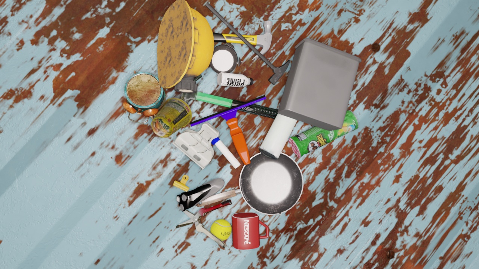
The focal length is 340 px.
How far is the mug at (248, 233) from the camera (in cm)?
108.4
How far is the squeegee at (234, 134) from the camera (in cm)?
108.0
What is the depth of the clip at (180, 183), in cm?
108.9
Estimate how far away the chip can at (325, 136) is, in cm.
111.1
